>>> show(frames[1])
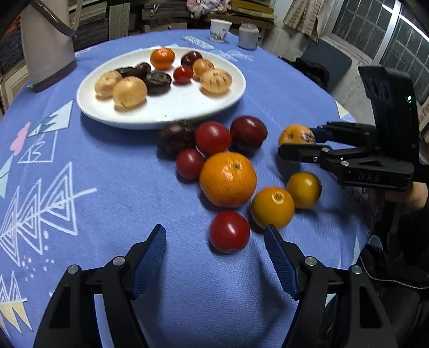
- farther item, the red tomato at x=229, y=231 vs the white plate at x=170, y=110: The white plate
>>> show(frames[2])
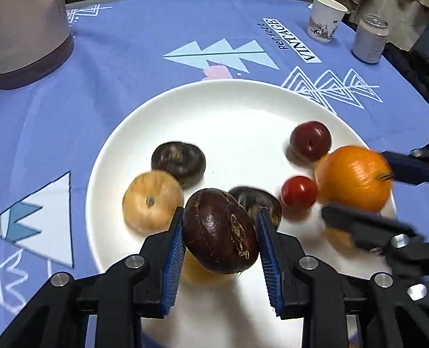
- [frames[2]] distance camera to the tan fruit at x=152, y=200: 16.7 cm
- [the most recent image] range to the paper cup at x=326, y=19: 38.0 cm
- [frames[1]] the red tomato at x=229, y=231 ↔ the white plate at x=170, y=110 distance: 16.6 cm
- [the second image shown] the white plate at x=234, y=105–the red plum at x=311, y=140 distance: 8.8 cm
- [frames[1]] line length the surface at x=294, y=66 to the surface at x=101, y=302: 146.1 cm
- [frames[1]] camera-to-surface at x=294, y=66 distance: 100.5 cm
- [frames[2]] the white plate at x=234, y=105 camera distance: 25.5 cm
